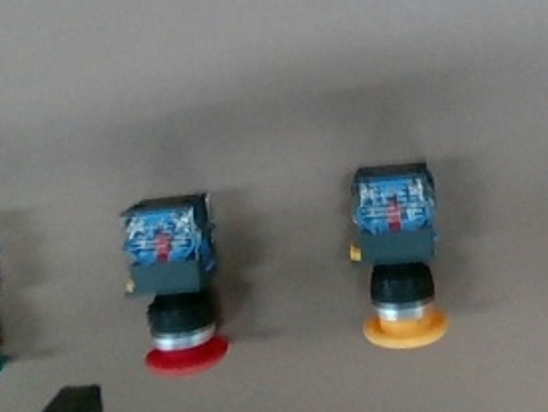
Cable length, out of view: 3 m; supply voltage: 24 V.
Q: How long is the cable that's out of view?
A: The cable is 3 m long.
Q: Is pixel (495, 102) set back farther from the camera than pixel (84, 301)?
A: nope
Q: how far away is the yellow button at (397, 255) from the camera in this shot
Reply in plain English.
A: Depth: 0.339 metres.
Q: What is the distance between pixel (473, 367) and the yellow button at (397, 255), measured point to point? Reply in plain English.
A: I'd say 0.081 metres.
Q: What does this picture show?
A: It shows push-button switches with brightly coloured round caps lying on a plain grey surface.
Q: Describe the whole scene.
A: Two push-button switches lie on a plain grey surface, one with a red cap and one with a yellow-orange cap, each with a blue and dark body. A bit of something green shows at the left edge, and a dark shape pokes in at the bottom left. Soft shadows fall on the surface around them.
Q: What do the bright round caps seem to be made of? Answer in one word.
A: Plastic
